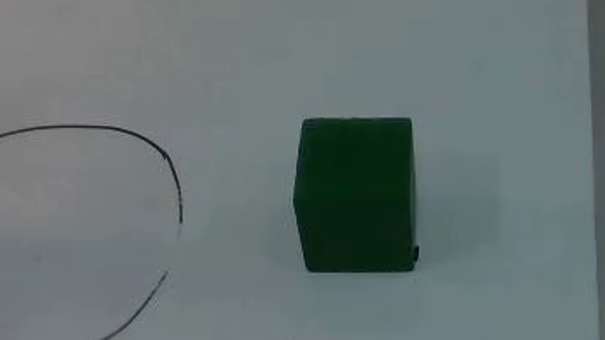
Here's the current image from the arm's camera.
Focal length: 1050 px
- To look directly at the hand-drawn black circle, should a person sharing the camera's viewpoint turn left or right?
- Left.
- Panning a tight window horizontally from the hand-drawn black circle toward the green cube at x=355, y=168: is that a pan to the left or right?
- Right.
